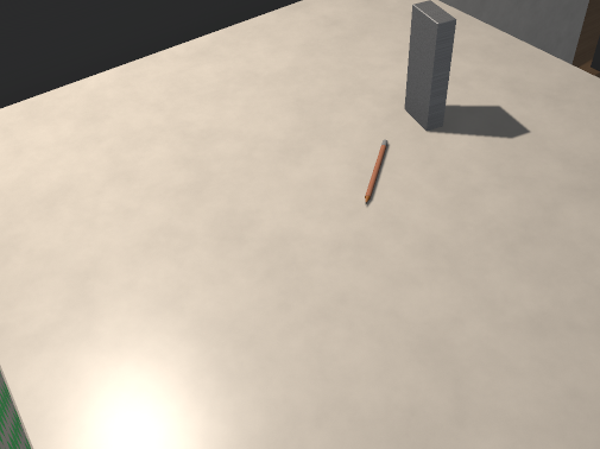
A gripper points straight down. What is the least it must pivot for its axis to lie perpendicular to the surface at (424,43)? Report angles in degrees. 90 degrees
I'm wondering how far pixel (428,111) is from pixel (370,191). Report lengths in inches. 6 inches
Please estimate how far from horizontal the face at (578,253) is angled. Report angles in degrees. 0 degrees
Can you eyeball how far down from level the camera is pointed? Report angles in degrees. 46 degrees
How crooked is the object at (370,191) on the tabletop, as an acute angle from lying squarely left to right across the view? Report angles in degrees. 73 degrees
